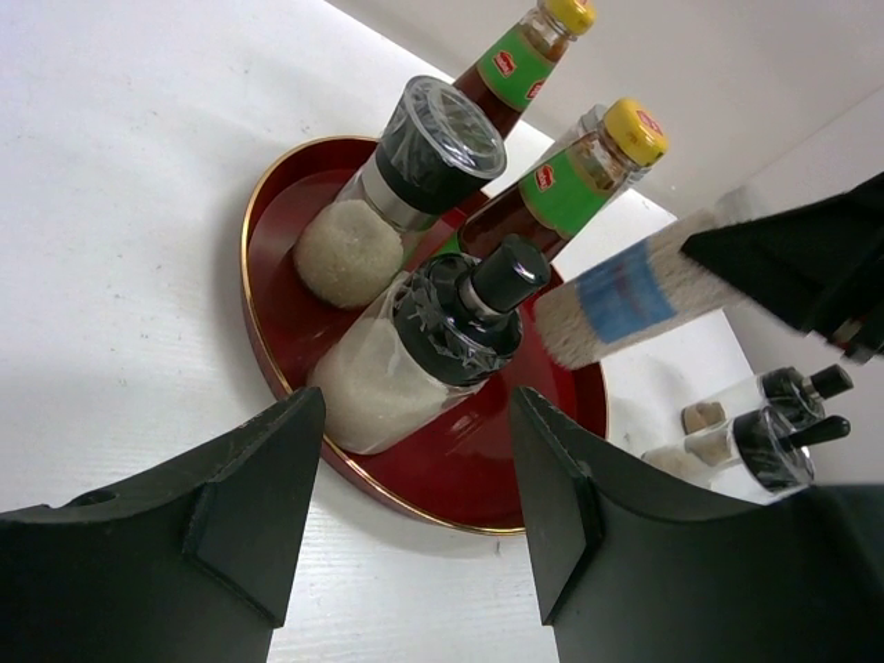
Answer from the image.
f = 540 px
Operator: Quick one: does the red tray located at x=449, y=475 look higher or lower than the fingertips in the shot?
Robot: In the shot, the red tray located at x=449, y=475 appears lower than the fingertips.
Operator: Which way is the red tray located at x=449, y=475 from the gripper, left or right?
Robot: From what I can see, right.
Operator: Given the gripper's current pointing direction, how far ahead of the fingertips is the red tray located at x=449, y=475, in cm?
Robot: Looks like 6.0cm.
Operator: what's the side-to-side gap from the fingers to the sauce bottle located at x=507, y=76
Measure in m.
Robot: Should be 0.049m to the right.
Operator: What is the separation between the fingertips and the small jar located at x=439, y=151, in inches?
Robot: The fingertips are 5.3in from the small jar located at x=439, y=151.
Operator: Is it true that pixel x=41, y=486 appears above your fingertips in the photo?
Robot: No.
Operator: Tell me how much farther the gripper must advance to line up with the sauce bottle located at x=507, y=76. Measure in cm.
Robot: The sauce bottle located at x=507, y=76 is 23.5cm ahead.
